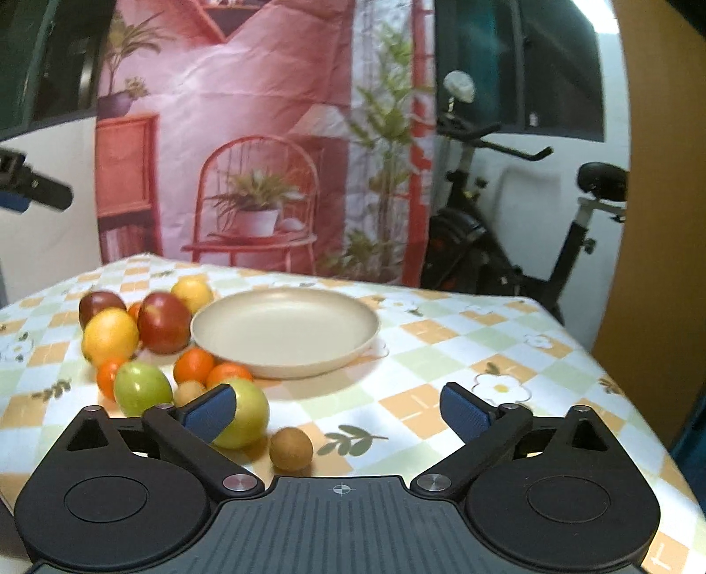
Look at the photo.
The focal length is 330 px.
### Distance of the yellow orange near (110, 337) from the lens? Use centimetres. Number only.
24.9

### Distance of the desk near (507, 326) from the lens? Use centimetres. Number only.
40.1

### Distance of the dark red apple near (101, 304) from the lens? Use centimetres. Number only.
28.7

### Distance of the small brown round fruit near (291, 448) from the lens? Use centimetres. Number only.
17.6

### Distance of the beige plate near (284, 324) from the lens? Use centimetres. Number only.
37.6

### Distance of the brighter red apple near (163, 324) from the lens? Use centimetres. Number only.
28.3

